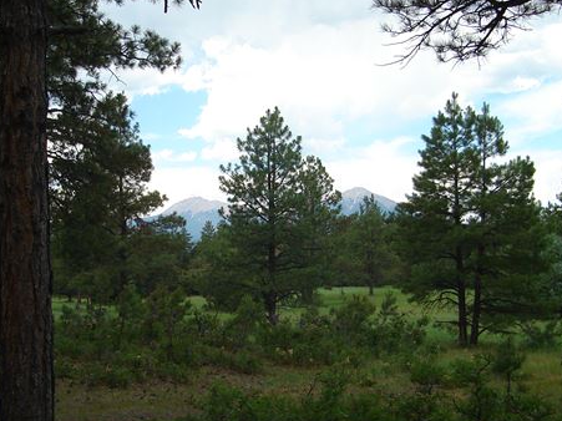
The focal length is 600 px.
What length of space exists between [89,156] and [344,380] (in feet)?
27.1

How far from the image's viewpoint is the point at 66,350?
12208 millimetres

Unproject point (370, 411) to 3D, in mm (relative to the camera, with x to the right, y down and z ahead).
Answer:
(729, 1651, 4930)

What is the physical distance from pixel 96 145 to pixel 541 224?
714 inches

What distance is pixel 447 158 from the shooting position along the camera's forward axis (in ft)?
78.0

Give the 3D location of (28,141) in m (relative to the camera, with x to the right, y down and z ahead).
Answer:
(-2.01, -0.55, 4.71)

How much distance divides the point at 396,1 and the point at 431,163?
61.5 feet

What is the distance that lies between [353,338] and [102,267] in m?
15.4

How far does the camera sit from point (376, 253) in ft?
206

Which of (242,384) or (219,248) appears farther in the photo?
(219,248)

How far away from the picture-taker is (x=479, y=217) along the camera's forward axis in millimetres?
23723

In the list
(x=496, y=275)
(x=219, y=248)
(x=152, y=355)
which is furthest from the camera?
(x=219, y=248)

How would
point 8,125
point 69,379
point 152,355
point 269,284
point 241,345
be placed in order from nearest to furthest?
point 8,125, point 69,379, point 152,355, point 241,345, point 269,284

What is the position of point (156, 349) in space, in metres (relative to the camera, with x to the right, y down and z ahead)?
(-2.71, 3.02, 12.87)

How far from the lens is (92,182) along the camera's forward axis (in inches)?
484

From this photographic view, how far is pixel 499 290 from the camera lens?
23878mm

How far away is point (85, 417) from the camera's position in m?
7.62

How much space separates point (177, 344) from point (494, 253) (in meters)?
15.1

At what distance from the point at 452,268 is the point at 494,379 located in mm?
11235

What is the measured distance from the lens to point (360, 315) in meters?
18.4

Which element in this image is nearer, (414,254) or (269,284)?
(414,254)

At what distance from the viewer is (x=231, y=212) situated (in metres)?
30.5
